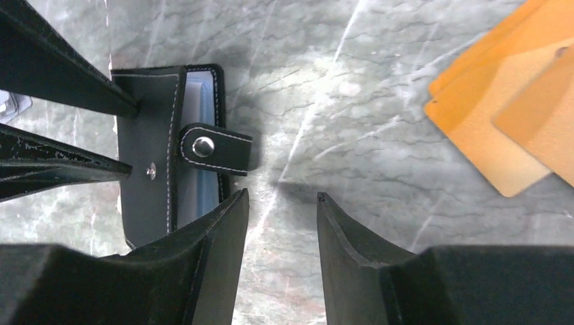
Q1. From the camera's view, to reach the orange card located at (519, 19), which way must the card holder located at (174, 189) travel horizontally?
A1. right

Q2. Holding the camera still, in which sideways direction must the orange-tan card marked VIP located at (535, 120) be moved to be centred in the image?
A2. left

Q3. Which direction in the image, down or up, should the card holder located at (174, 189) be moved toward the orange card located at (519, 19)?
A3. up

